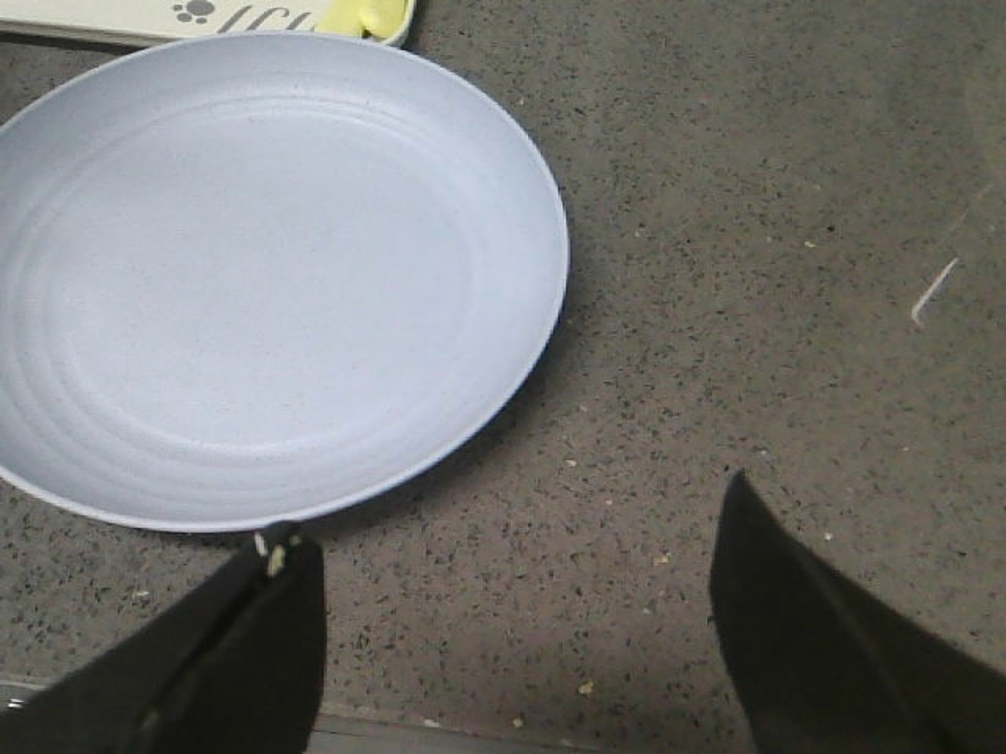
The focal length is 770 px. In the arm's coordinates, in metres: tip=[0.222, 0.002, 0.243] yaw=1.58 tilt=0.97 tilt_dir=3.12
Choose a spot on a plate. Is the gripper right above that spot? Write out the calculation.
Plate: at (285, 247)
Where the gripper would land: (497, 731)
Gap right in the image ≈ -0.085 m
Gap up in the image ≈ 0.178 m
Image right, in the arm's axes = (cos(yaw), sin(yaw)) = (cos(1.58), sin(1.58)) = (-0.009, 1.000)
Image up, in the arm's axes = (-sin(yaw), cos(yaw)) = (-1.000, -0.009)
Move = gap right × image right + gap up × image up = -0.085 × (-0.009, 1.000) + 0.178 × (-1.000, -0.009) = (-0.177, -0.087) m
Target = tip + move = (0.222, 0.002) + (-0.177, -0.087) = (0.045, -0.085) m
Length of the move = √((-0.177)² + (-0.087)²) = 0.197 m
Lined up (within 0.02 m)? 0.197 ≥ 0.02, so no
